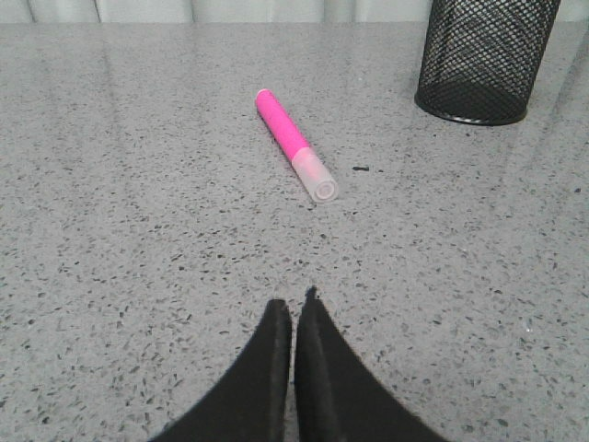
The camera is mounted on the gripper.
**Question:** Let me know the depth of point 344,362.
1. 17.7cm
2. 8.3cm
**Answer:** 2

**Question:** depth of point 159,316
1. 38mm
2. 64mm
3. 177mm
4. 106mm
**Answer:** 3

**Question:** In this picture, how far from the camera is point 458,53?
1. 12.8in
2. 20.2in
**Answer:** 1

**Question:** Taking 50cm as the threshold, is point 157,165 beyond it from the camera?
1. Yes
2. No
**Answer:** 2

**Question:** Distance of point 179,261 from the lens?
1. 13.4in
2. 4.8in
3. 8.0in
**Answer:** 3

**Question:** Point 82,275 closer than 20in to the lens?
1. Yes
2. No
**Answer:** 1

